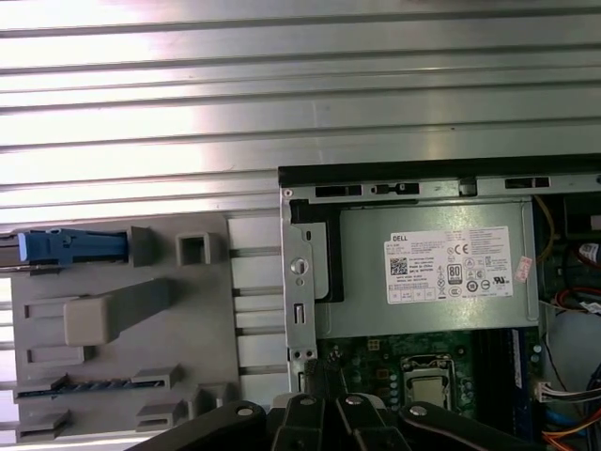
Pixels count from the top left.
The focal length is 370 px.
Q1. Give me the depth of the point at (107, 425).
A1. About 0.363 metres.

Q2. How far does the camera sit from the point at (177, 362)?
A2. About 0.368 metres.

Q3. What distance separates the point at (163, 158) from the camera?
A3. About 0.380 metres.

Q4. Less than 0.3 metres between the lens and the point at (2, 149)? Reply YES or NO.
A4. NO.

Q5. Now find how far the point at (39, 252) is from the point at (16, 207).
A5. About 0.209 metres.

Q6. Tell me the distance from the viewpoint to the point at (22, 242).
A6. About 0.212 metres.

Q7. Camera distance of the point at (16, 207)?
A7. About 0.376 metres.

Q8. i need the depth for the point at (39, 252)
A8. About 0.220 metres.

